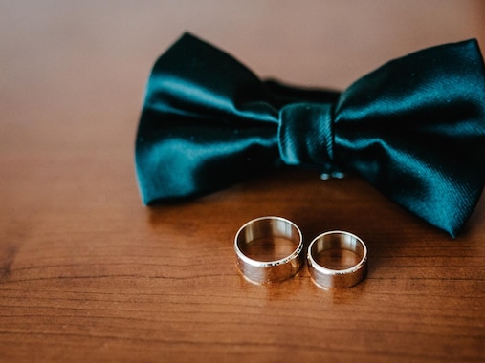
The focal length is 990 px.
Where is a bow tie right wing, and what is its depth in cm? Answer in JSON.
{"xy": [422, 131], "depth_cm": 32.2}
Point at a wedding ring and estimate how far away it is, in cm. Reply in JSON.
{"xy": [269, 249], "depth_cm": 31.8}
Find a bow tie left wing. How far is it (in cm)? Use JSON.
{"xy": [203, 123], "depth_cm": 33.8}
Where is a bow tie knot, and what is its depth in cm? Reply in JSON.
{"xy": [307, 136], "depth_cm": 31.5}
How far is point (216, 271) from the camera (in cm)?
30.6
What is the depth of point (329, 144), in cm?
31.6
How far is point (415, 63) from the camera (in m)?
0.32
